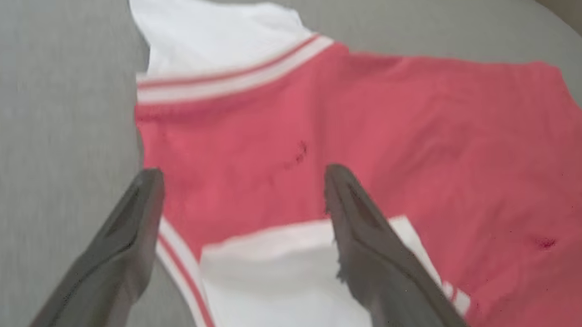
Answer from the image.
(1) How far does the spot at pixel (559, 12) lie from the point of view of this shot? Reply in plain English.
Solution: Roughly 77.8 centimeters from the viewpoint.
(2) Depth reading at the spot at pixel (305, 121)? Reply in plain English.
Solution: The spot at pixel (305, 121) sits about 26.3 centimeters away.
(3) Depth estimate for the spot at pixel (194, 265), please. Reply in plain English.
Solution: Approximately 19.7 centimeters.
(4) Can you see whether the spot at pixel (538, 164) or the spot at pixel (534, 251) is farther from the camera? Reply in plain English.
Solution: That would be the spot at pixel (538, 164).
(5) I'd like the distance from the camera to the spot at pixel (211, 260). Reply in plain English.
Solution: It's roughly 20.0 centimeters from the lens.
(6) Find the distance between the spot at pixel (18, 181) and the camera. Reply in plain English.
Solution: 18.3 centimeters from the camera.
